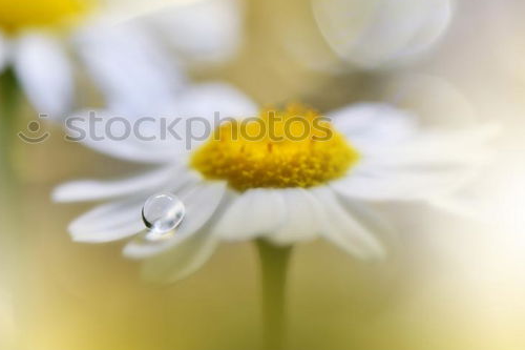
Question: If I'm looking through this camera, how far away is the point at column 482, row 271? A rough figure will do. Tell me briefly.
Answer: It's roughly 78 millimeters from the lens.

Question: In this picture, how far from the camera is the dew drop? A rough figure will do. Tell me briefly.
Answer: About 71 millimeters.

Question: The point at column 225, row 13 vs the yellow pollen disc at column 275, row 151: is the first one farther from the camera? Write 1 for yes and 0 for no.
Answer: 1

Question: camera to the blurred daisy flower at column 273, row 180 distance pls
A rough figure will do. Tell me briefly.
Answer: 70 millimeters or so.

Question: what depth is the point at column 411, row 101 at
A rough figure will do. Tell me briefly.
Answer: About 87 millimeters.

Question: Estimate the camera's range to the point at column 130, row 217. A rough figure will do. Tell me briefly.
Answer: I'd estimate 72 millimeters.

Question: Give me the direct distance from the yellow pollen disc at column 275, row 151 to the blurred daisy flower at column 273, row 180. A rough figure will do. Tell me briefly.
Answer: My estimate is 2 millimeters.

Question: How far are the point at column 225, row 13 and the dew drop at column 163, row 212 from each other? A rough figure will do. Tell me briefly.
Answer: Straight line: 33 millimeters.

